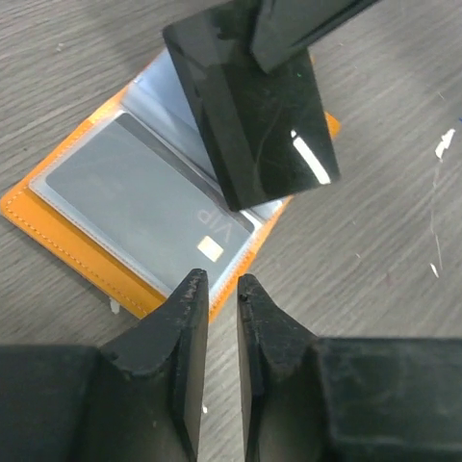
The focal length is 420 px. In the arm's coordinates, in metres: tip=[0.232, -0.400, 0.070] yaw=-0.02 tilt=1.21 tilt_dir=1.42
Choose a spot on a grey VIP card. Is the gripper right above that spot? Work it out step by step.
Grey VIP card: at (121, 187)
Spot straight below the gripper: (186, 304)
Gap right in the picture ≈ -0.035 m
Gap up in the picture ≈ 0.048 m
Picture right, in the arm's axes = (cos(yaw), sin(yaw)) = (cos(-0.02), sin(-0.02)) = (1.000, -0.020)
Picture up, in the arm's axes = (-sin(yaw), cos(yaw)) = (0.020, 1.000)
Move = gap right × picture right + gap up × picture up = -0.035 × (1.000, -0.020) + 0.048 × (0.020, 1.000) = (-0.034, 0.049) m
Target = tip + move = (0.232, -0.400) + (-0.034, 0.049) = (0.198, -0.351) m
Length of the move = √((-0.034)² + 0.049²) = 0.060 m
Lined up (within 0.02 m)? 0.060 ≥ 0.02, so no
